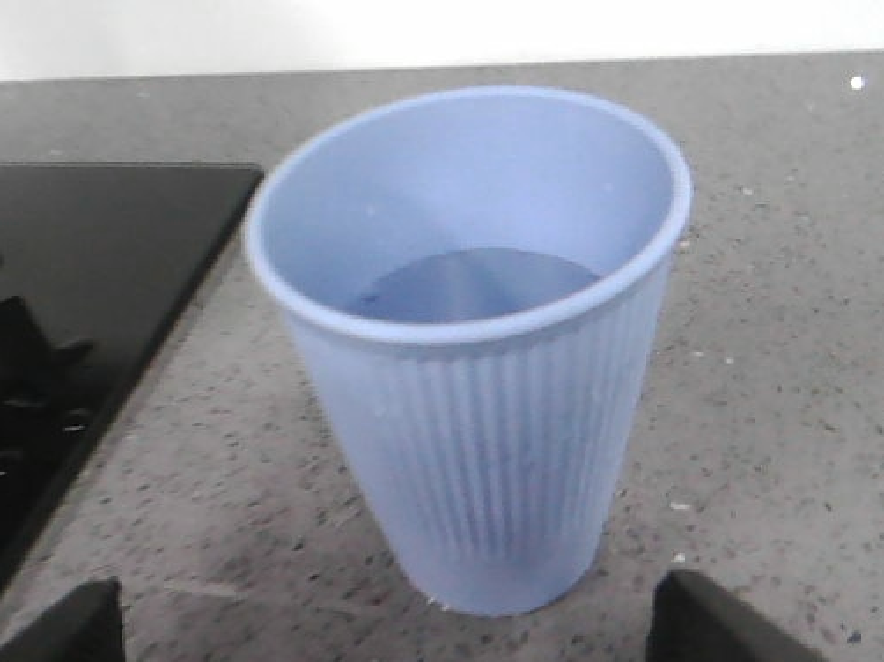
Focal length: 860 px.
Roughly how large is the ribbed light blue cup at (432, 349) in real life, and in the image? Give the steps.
True size ≈ 10.2 cm
Edges: (384, 530), (502, 87)
Size in the image = √((502 - 384)² + (530 - 87)²) = 458 px
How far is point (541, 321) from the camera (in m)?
0.134
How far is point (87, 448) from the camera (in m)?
0.280
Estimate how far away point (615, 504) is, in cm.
23.7
